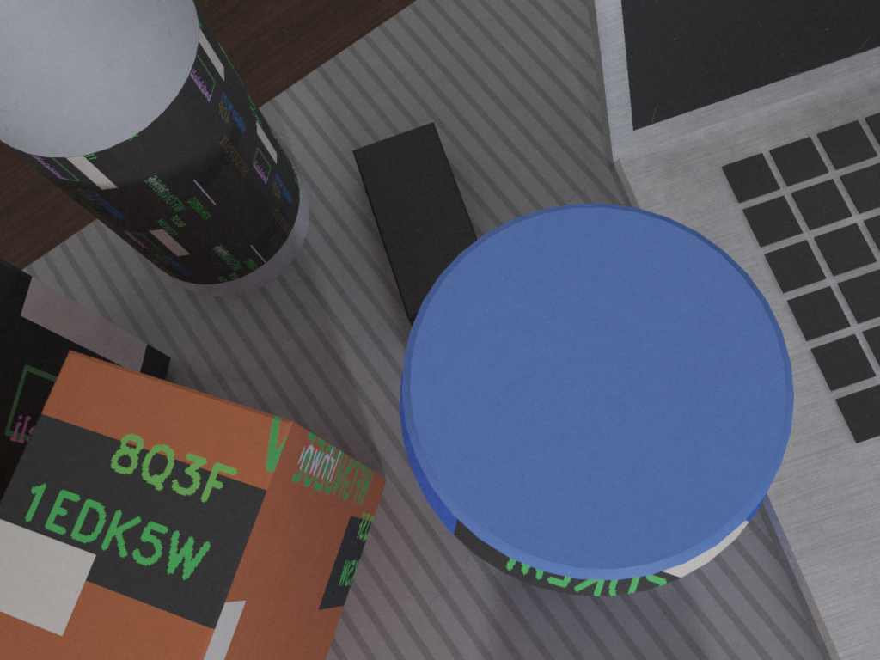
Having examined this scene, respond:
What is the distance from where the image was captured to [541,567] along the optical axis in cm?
15.4

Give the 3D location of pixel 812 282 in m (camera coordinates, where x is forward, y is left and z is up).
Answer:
(0.286, -0.133, 0.017)

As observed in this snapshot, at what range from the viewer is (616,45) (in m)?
0.279

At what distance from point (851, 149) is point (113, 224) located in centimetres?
26.5

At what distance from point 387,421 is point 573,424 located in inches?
5.93

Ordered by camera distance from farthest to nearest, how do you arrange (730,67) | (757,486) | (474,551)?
(730,67) > (474,551) > (757,486)

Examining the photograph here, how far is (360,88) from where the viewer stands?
0.346 meters

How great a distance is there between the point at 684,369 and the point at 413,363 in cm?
5.5

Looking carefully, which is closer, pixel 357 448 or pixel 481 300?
pixel 481 300

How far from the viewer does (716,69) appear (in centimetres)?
29.3

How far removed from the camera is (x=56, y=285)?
1.098ft

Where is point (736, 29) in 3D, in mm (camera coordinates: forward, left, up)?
(284, -106, 107)

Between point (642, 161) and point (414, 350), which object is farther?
point (642, 161)

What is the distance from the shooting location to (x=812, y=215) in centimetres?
29.3

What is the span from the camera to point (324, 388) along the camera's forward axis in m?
0.308

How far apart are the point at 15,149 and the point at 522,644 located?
0.221 metres

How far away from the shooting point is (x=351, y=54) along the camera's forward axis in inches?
13.83
